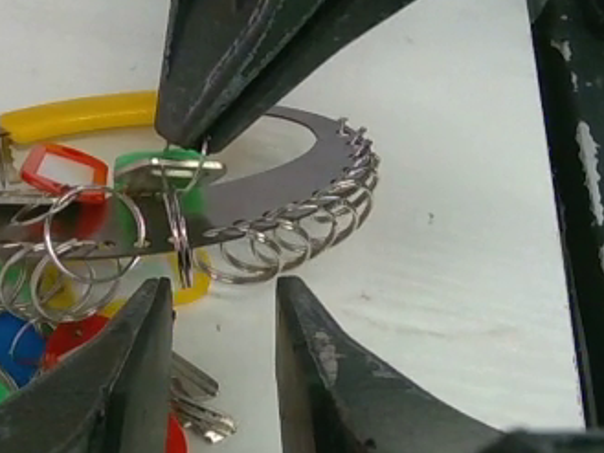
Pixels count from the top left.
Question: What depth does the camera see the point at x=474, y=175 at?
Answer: approx. 251 millimeters

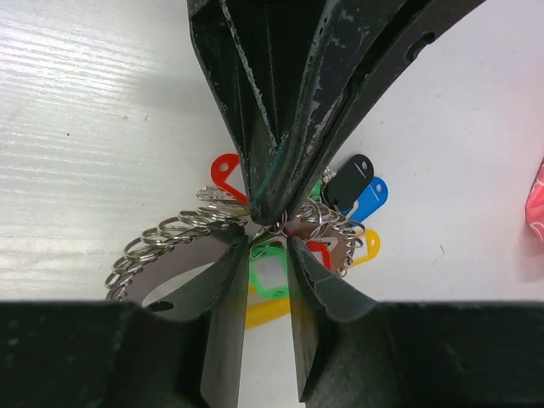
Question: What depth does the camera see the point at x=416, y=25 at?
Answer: approx. 80 millimeters

